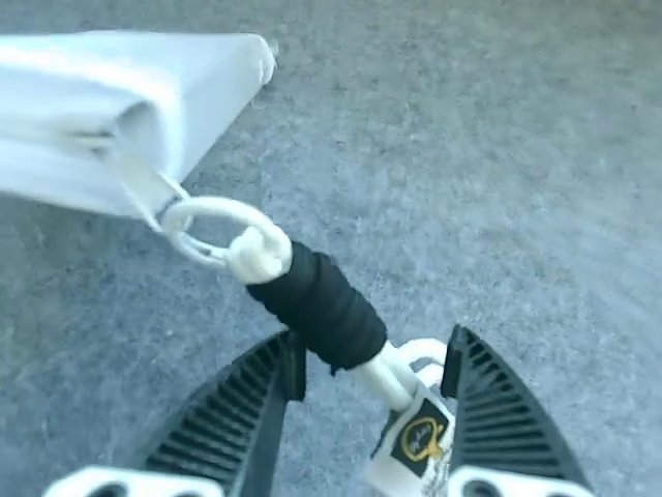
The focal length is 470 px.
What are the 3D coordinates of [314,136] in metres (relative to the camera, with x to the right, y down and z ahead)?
(-0.016, -0.064, 0.264)

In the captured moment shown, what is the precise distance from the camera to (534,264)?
23.4 centimetres

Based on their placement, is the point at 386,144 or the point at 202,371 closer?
the point at 202,371

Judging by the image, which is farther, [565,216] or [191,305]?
[565,216]

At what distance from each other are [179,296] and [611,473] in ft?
0.652

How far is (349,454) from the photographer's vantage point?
188 millimetres

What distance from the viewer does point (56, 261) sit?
0.715 ft

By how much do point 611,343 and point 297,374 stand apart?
169mm

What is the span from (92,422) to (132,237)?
3.32 inches

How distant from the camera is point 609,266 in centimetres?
23.6

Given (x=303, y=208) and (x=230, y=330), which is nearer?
(x=230, y=330)

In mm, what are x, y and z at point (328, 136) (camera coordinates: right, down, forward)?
(-9, -64, 265)

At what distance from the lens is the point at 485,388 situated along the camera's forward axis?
0.331ft

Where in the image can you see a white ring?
(208, 222)

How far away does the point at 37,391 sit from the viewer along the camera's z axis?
0.629ft

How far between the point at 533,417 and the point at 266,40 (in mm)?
277

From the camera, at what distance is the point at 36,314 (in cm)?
20.6

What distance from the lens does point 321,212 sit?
240 mm
